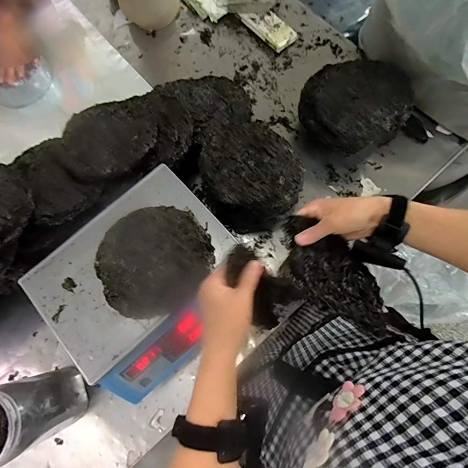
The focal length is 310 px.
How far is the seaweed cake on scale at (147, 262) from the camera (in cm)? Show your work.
Opposite edges: (94, 262), (215, 262)
True size ≈ 20.8 cm
Size in pixels = 215 - 94 = 121 px
Depth = focal length · true size / size in pixels = 310 · 20.8 / 121 = 53.3 cm
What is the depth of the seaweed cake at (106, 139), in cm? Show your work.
Opposite edges: (60, 137), (157, 137)
True size ≈ 20.0 cm
Size in pixels = 157 - 60 = 97 px
Depth = focal length · true size / size in pixels = 310 · 20.0 / 97 = 63.9 cm
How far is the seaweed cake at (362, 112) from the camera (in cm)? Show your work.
Opposite edges: (298, 106), (413, 106)
True size ≈ 25.7 cm
Size in pixels = 413 - 298 = 115 px
Depth = focal length · true size / size in pixels = 310 · 25.7 / 115 = 69.3 cm
